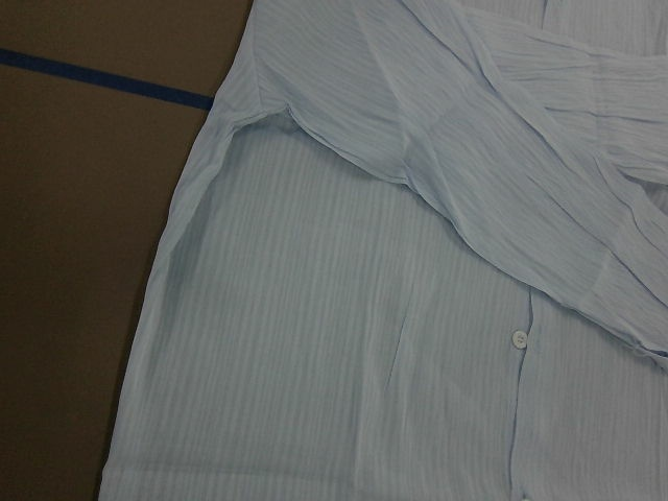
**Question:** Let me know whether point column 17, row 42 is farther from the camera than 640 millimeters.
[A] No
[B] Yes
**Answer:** A

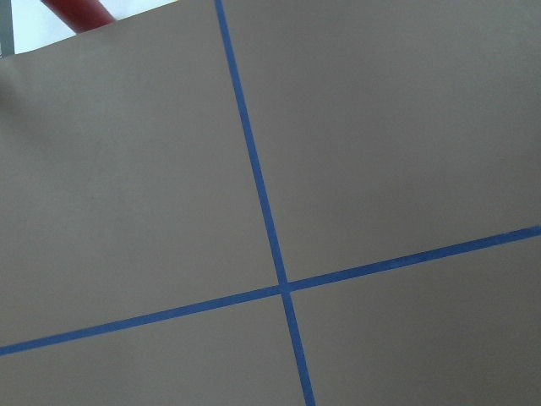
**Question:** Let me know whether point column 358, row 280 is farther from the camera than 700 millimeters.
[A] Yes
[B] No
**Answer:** B

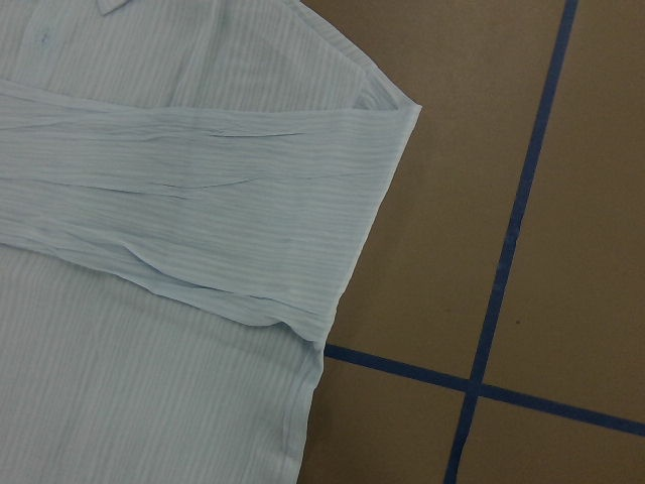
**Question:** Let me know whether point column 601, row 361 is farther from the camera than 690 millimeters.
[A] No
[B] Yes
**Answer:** A

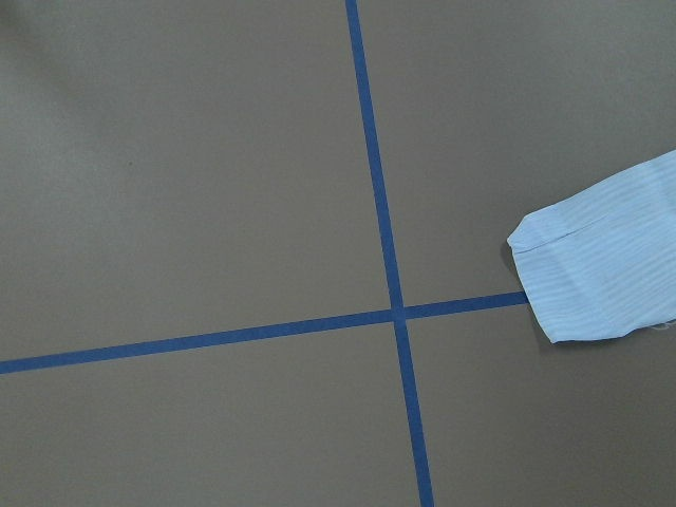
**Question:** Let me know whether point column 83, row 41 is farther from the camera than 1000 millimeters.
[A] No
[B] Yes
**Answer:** A

